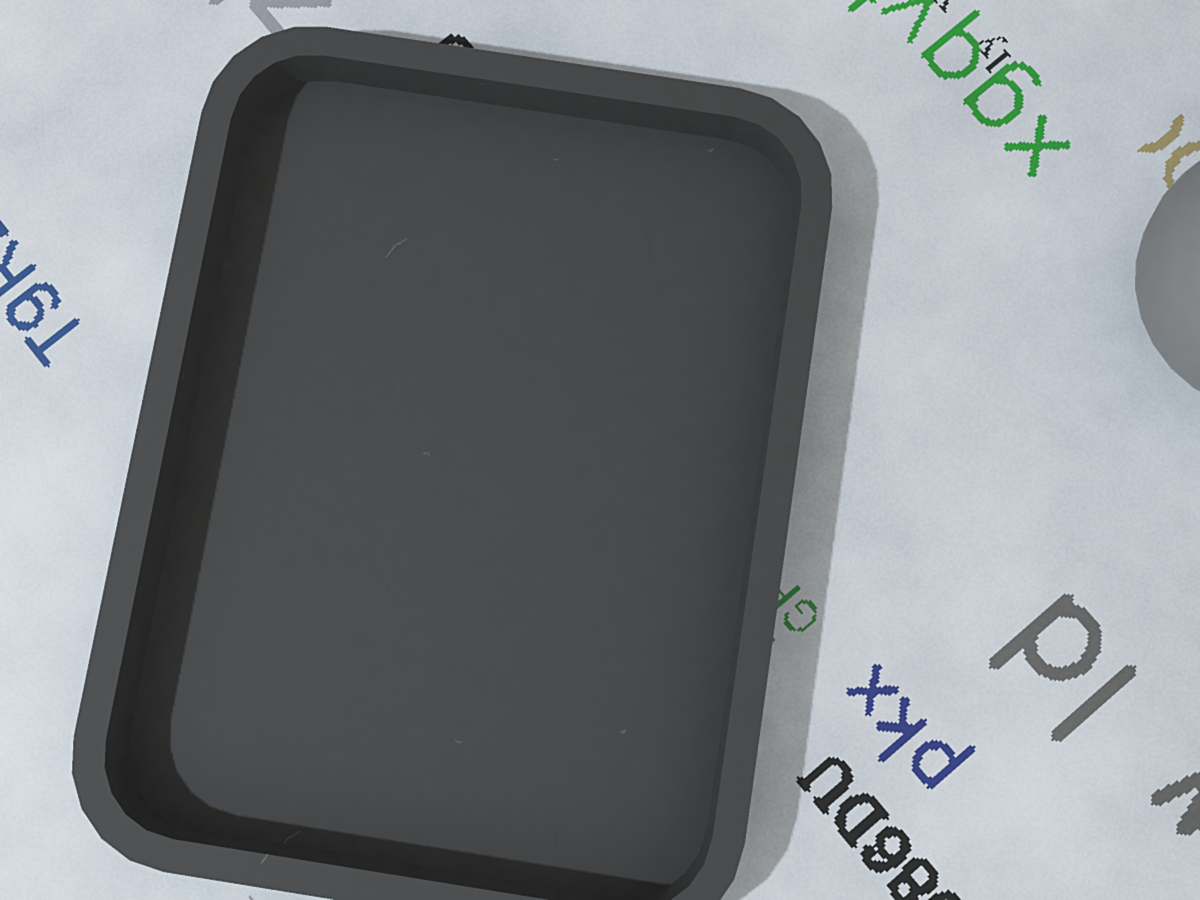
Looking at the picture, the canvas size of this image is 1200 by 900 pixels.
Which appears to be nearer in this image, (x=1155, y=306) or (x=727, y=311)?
(x=1155, y=306)

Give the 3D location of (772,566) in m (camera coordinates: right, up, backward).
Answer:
(0.041, -0.028, -0.314)

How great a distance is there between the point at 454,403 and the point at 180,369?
0.067 metres

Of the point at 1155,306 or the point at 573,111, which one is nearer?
the point at 1155,306

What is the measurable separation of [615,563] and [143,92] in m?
0.175

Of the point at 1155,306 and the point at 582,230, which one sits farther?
the point at 582,230

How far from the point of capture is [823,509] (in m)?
0.334

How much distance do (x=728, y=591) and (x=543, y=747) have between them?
0.195ft

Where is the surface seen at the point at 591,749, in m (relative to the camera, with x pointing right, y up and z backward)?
(-0.002, -0.073, -0.323)

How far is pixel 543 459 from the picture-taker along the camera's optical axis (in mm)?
333

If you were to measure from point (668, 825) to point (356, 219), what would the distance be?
17.1cm

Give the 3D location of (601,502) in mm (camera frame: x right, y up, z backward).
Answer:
(0, -13, -331)

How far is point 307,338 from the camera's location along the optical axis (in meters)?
0.337

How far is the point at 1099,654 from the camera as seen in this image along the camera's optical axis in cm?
32.9

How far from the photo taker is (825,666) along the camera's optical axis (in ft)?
1.080

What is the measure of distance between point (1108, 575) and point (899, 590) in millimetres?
53

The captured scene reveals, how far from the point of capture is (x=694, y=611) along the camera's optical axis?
0.328 m

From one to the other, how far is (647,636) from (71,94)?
0.678 ft

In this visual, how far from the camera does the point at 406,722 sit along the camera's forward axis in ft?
1.064

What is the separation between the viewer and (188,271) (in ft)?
1.060

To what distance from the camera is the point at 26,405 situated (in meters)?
0.338
